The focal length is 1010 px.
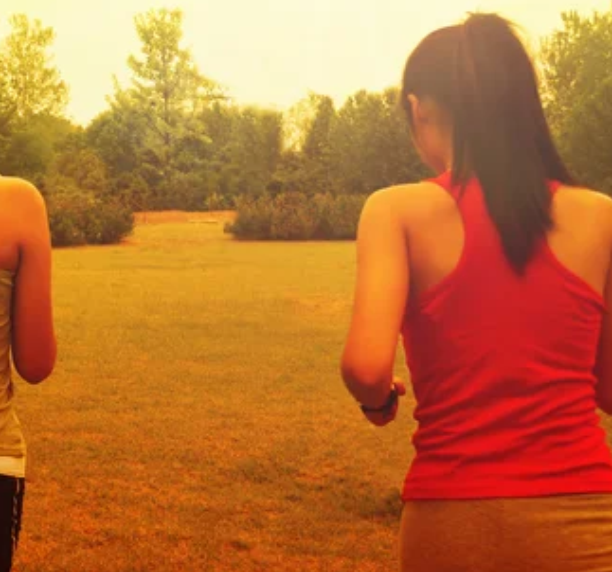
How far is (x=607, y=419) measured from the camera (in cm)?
910

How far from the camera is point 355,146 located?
5332cm

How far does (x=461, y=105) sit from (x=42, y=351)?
1060 mm

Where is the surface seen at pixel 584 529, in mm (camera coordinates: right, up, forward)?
(489, -429, 1838)

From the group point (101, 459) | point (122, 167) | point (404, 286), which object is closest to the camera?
point (404, 286)

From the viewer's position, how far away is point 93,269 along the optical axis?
2422 centimetres

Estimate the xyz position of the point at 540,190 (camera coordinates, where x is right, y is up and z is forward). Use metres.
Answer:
(0.43, 0.18, 1.91)

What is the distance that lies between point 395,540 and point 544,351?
4.20 metres

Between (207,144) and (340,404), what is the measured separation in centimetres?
5828

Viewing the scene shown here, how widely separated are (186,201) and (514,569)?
57.1 metres

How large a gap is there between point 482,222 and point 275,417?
7.13m

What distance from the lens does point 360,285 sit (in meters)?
1.94

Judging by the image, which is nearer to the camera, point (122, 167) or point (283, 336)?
point (283, 336)

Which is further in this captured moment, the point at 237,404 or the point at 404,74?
the point at 237,404

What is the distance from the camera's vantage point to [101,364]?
11.4 meters

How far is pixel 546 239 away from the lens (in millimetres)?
1902

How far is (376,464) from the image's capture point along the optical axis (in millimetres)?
7493

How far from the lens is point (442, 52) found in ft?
6.51

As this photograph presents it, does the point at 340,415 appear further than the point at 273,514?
Yes

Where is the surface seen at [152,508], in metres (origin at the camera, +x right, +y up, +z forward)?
(-0.96, -1.39, 6.29)

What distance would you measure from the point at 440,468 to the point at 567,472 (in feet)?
0.73

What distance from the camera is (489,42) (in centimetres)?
195

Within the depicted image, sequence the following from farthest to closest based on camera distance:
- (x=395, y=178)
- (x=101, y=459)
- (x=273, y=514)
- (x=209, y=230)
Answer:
(x=395, y=178) > (x=209, y=230) > (x=101, y=459) > (x=273, y=514)
